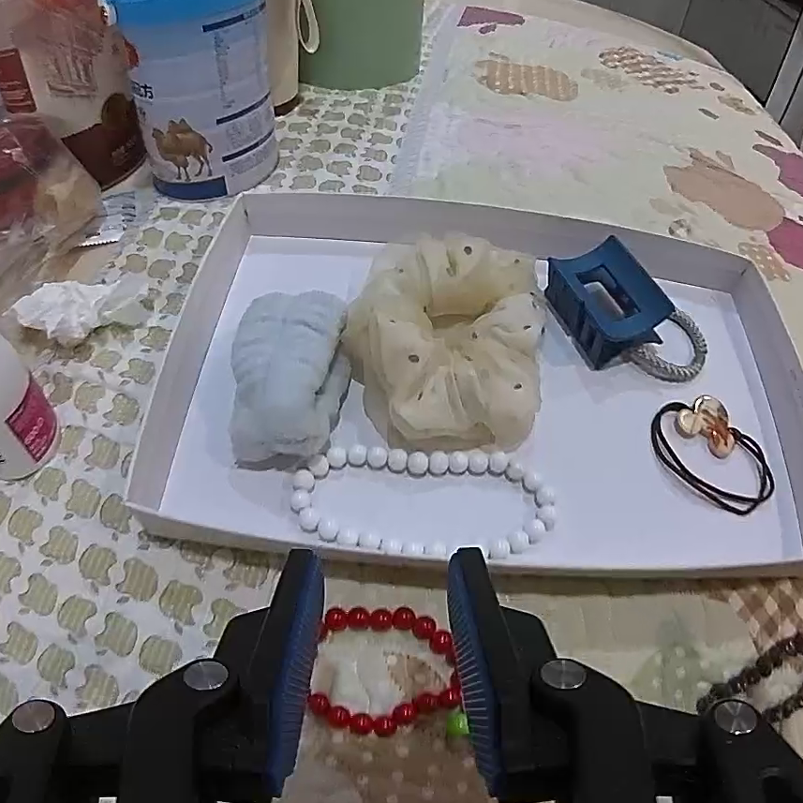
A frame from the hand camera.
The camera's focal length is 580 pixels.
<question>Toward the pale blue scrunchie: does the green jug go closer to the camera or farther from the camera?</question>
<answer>closer</answer>
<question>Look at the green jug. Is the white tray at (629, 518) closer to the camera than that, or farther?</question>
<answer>closer</answer>
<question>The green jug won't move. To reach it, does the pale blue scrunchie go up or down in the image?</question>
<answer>up</answer>
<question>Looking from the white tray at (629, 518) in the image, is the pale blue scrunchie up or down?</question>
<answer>up</answer>
